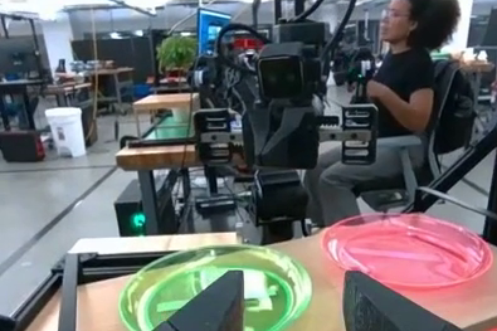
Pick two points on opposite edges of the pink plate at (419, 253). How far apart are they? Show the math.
Actual size ≈ 15.4 cm
Edges: (326, 252), (491, 252)
Size in pixels = 491 - 326 = 165 px
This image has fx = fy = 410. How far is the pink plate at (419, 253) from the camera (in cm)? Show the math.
Depth = focal length * actual size / size in pixels = 410 * 15.4 / 165 = 38.3 cm
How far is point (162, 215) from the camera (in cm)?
204.1
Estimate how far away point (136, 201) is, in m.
2.13
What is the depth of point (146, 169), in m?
1.71
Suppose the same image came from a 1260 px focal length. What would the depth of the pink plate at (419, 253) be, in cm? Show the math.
Depth = focal length * actual size / size in pixels = 1260 * 15.4 / 165 = 117.6 cm
